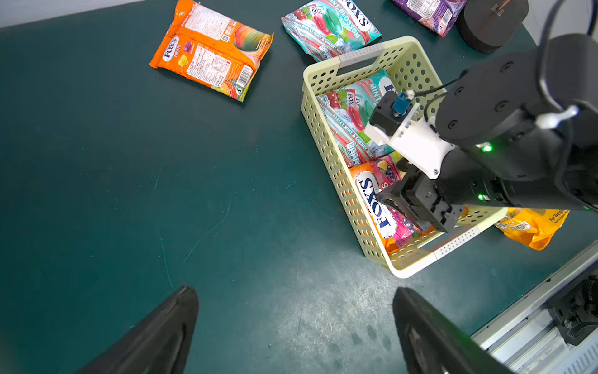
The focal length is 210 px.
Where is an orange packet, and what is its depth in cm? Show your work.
Position in the image: (212, 50)
Opposite edges: (167, 31), (257, 69)
Apparent span = sqrt((257 - 167)^2 + (69 - 31)^2) = 98 px
True span: about 16.3 cm
Depth = focal length * true span / apparent span = 210 * 16.3 / 98 = 34.9 cm
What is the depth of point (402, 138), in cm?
21.5
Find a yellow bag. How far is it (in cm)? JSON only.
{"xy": [530, 226], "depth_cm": 33.1}
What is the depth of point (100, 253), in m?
0.282
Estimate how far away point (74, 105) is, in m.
0.314
